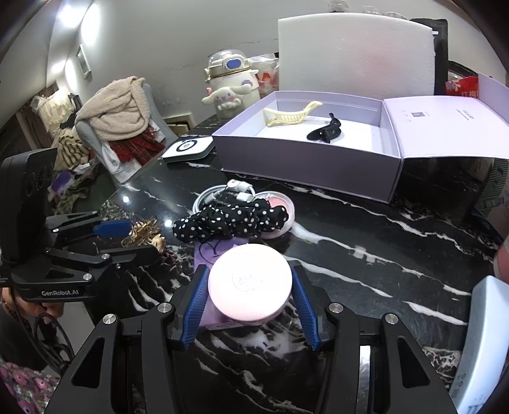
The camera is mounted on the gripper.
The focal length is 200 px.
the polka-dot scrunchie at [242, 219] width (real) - 0.03m
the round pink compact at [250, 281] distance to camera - 0.11m
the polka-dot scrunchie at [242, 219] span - 0.10m
